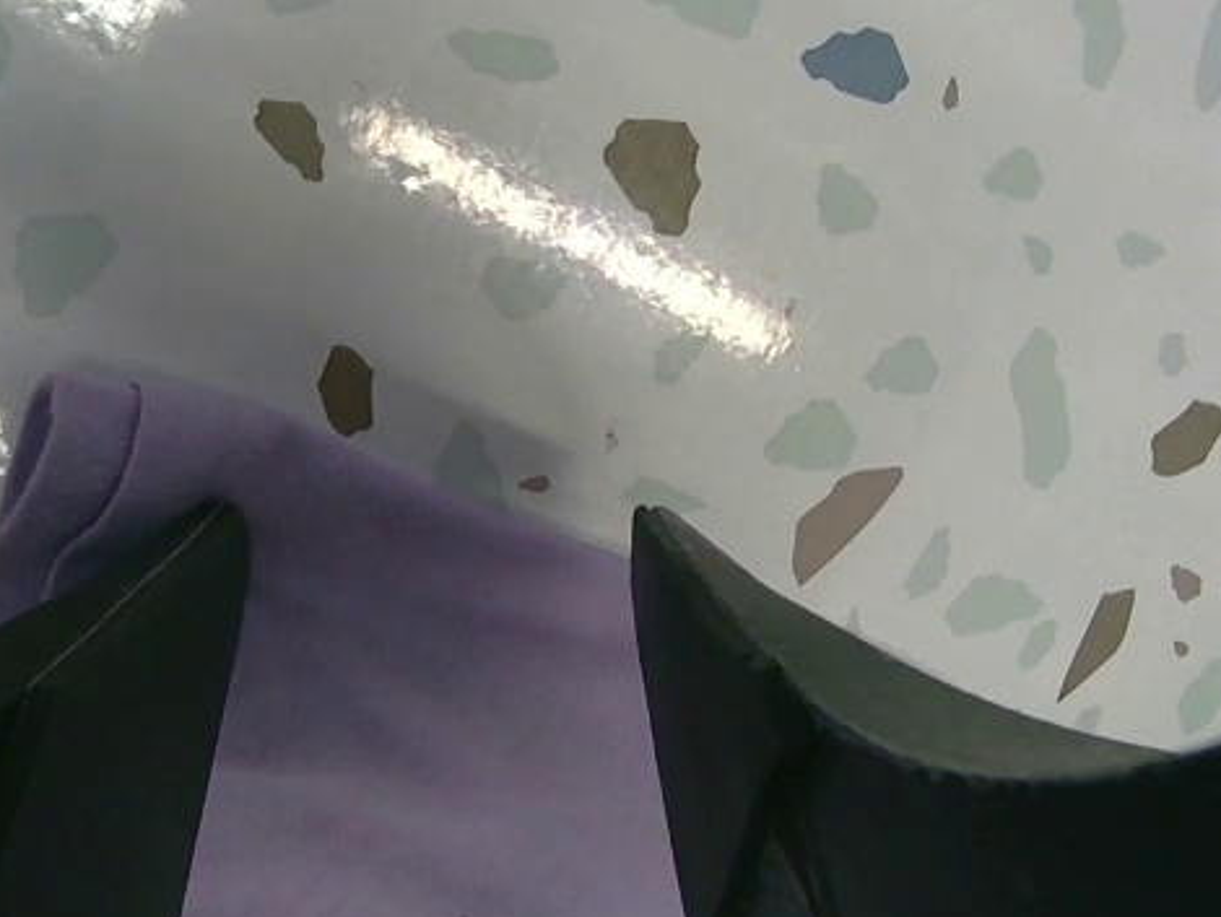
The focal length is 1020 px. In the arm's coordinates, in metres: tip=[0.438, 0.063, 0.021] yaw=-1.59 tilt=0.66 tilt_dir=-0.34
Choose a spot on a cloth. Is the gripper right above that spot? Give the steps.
Cloth: at (398, 770)
Where the gripper would land: (420, 502)
Error right in the picture ≈ -0.004 m
Error up in the picture ≈ -0.048 m
Picture right, in the arm's axes = (cos(yaw), sin(yaw)) = (cos(-1.59), sin(-1.59)) = (-0.019, -1.000)
Picture up, in the arm's axes = (-sin(yaw), cos(yaw)) = (1.000, -0.019)
Move = error right × picture right + error up × picture up = -0.004 × (-0.019, -1.000) + (-0.048) × (1.000, -0.019) = (-0.048, 0.005) m
Goal = tip + move = (0.438, 0.063) + (-0.048, 0.005) = (0.390, 0.068) m
Length of the move = √((-0.048)² + 0.005²) = 0.048 m
Lined up (within 0.02 m)? 0.048 ≥ 0.02, so no
